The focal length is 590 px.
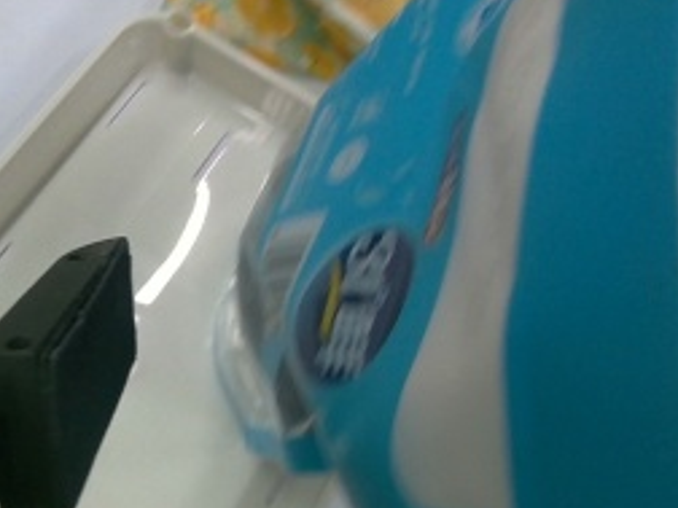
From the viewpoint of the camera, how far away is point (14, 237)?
276 mm

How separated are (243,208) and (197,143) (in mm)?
44

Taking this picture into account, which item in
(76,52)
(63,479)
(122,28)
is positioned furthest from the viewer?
(76,52)

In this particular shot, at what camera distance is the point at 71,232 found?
28.5 centimetres

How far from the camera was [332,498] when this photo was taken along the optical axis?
285mm

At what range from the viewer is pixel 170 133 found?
312 mm

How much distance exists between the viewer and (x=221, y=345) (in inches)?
11.47

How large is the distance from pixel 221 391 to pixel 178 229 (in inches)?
3.38

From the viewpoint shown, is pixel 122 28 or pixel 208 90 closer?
pixel 122 28

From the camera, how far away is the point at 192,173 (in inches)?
12.17

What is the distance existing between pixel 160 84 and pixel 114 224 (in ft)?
0.281

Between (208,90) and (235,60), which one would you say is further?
(208,90)

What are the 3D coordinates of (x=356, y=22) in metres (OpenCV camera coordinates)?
(0.008, -0.111, 0.280)

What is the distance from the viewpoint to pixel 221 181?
12.30 inches

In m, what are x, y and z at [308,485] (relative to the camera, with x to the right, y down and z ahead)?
(-0.016, 0.111, 0.283)

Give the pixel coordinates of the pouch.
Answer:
[501,251]

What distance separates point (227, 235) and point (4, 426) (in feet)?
0.797

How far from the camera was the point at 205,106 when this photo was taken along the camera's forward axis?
0.321 m
